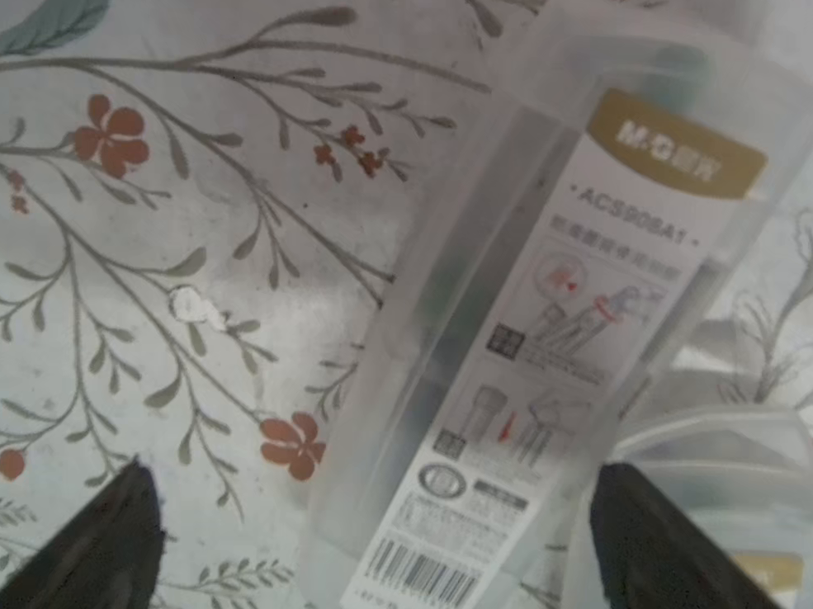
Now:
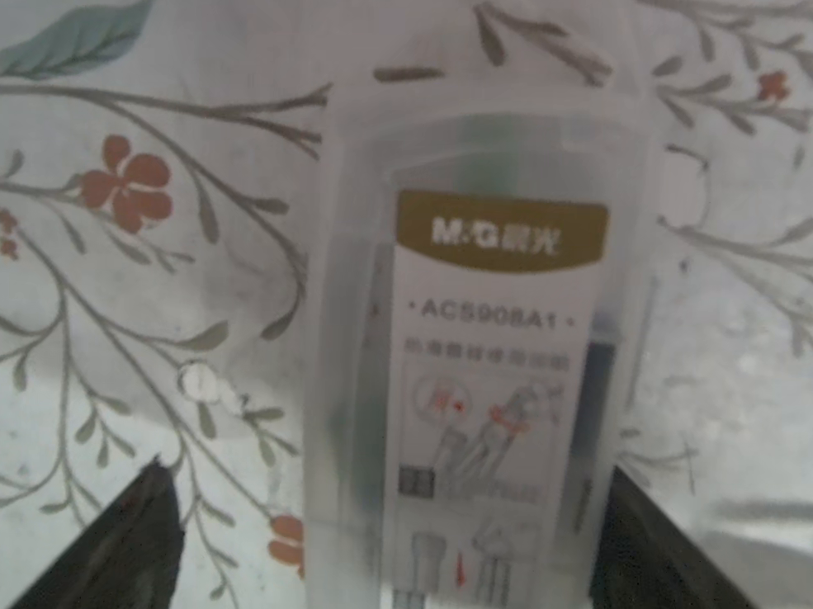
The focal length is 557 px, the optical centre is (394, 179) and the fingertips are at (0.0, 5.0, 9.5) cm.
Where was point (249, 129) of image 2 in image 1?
[203, 76]
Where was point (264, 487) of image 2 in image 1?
[251, 394]
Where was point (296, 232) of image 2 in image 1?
[251, 160]
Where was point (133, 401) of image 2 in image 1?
[134, 329]
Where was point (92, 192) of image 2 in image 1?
[83, 146]
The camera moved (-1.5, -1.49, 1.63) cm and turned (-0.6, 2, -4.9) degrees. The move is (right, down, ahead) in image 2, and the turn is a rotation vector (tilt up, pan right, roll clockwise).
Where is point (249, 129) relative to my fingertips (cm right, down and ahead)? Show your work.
Same point in image 1: (203, 76)
Lens distortion: small
Without the rotation = (203, 76) rotated by (0.6, -2, 4.9) degrees = (191, 52)
Shift in y = 52 − 129 = -77 px
Pixels from centre = 52 − 179 = -127 px
Depth = (focal length × move down − pixels from centre × move ahead) / shift = (557 × (-1.49) − (-127) × 1.63) / (-77) = (-829.93 − (-207.01)) / (-77) = -622.92 / (-77) = 8.1 cm
Right of the camera = (x − centre x) × depth / focal length = (249 − 394) × 8.1 / 557 = -2.1 cm
Down from the camera = (y − centre y) × depth / focal length = (129 − 179) × 8.1 / 557 = -0.7 cm
From the fingertips = (right, down, depth) − fingertips = (-2.1, -0.7, 8.1) − (0.0, 5.0, 9.5) = (-2.1, -5.7, -1.4) cm
Would closing now pinch that exact spot? no
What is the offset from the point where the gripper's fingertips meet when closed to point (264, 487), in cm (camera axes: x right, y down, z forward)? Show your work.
Same point in image 1: (251, 394)
Lens distortion: small
Without the rotation = (251, 394) rotated by (0.6, -2, 4.9) degrees = (213, 376)
Shift in y = 376 − 487 = -111 px
Pixels from centre = 376 − 179 = 197 px
Depth = (focal length × move down − pixels from centre × move ahead) / shift = (557 × (-1.49) − 197 × 1.63) / (-111) = (-829.93 − 321.11) / (-111) = -1151.04 / (-111) = 10.4 cm
Right of the camera ≈ -2.4 cm
Down from the camera ≈ 5.4 cm
From the fingertips = (right, down, depth) − fingertips = (-2.4, 5.4, 10.4) − (0.0, 5.0, 9.5) = (-2.4, 0.4, 0.9) cm
Would closing now pinch that exact spot? maybe
